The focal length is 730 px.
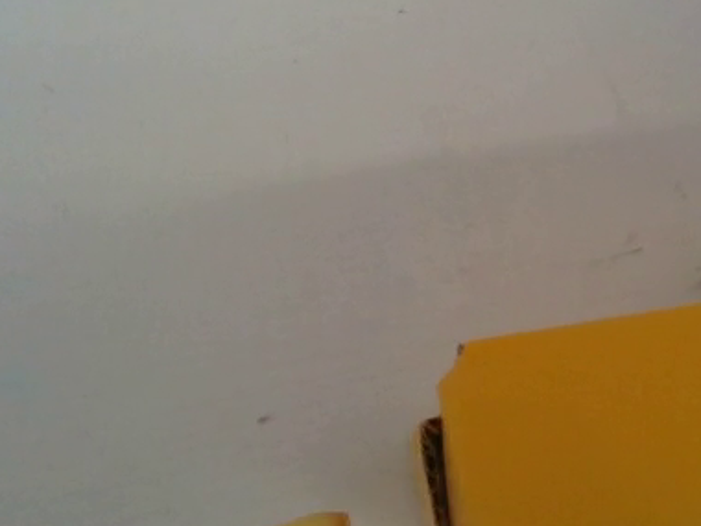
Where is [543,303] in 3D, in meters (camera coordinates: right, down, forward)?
(0.053, 0.011, 0.196)

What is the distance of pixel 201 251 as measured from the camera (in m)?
0.207

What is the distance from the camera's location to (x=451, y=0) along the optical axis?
22.1 cm

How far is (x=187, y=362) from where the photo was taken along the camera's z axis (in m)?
0.200

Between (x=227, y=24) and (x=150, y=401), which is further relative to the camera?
(x=227, y=24)

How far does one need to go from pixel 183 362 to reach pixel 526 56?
0.436ft

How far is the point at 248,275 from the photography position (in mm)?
205

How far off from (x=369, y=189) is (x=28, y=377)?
0.105 meters

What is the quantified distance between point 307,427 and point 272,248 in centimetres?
5.0

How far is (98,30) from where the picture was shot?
0.227m

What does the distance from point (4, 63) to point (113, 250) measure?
68mm

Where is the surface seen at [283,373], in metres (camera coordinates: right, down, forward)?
(-0.018, 0.030, 0.197)

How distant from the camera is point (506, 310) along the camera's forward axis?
196 mm

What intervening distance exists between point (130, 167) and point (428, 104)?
0.088m

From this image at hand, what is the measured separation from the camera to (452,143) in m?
0.209

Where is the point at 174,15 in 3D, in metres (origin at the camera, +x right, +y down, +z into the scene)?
(-0.052, -0.074, 0.226)

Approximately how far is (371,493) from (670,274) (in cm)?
10.2

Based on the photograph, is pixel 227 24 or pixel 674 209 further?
pixel 227 24

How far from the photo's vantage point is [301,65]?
0.219 m

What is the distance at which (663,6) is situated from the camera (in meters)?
0.215
